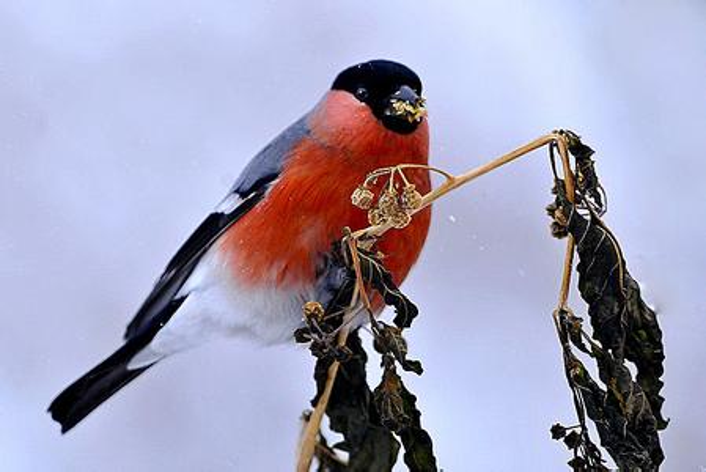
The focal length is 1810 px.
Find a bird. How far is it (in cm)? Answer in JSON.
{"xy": [275, 233], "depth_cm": 52.4}
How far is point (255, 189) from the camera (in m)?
0.545
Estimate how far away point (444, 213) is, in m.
0.710
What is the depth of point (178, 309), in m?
0.574
